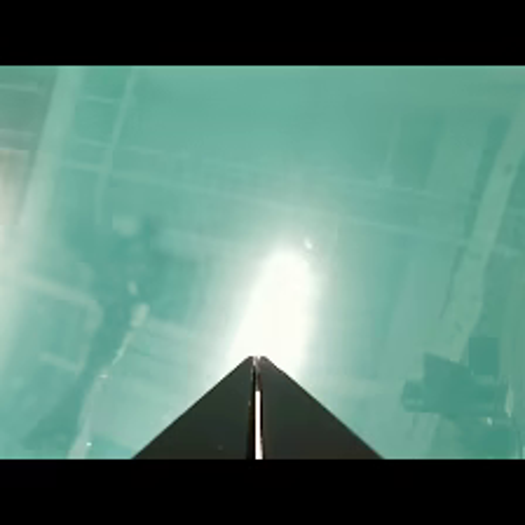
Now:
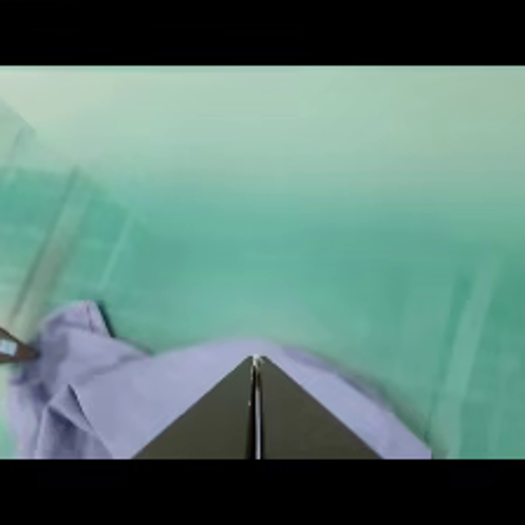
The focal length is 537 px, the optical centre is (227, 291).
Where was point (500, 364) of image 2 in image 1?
out of view
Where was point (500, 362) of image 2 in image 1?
out of view
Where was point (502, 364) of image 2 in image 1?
out of view
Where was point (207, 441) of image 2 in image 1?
on the gripper
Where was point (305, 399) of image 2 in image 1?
on the gripper
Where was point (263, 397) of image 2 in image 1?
on the gripper
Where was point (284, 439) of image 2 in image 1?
on the gripper
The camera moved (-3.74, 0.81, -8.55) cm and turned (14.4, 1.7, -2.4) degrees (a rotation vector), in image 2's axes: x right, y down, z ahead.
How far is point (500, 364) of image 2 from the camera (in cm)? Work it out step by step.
Same point in image 1: out of view, so can't triangulate
Depth by eye ≈ 46.1 cm
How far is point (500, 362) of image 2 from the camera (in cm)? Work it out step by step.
Same point in image 1: out of view, so can't triangulate
Depth by eye ≈ 46.2 cm
